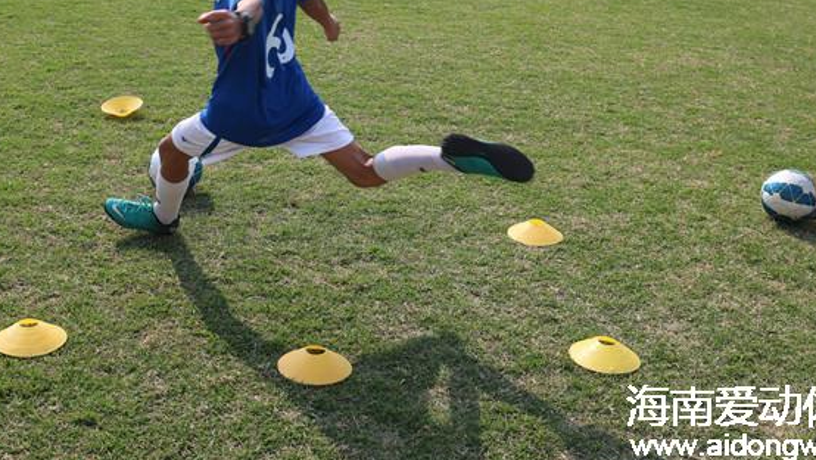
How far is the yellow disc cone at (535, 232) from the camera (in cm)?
443.8
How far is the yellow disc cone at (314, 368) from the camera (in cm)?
328.1
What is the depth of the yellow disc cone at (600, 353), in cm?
341.9
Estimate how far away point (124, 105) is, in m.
5.977
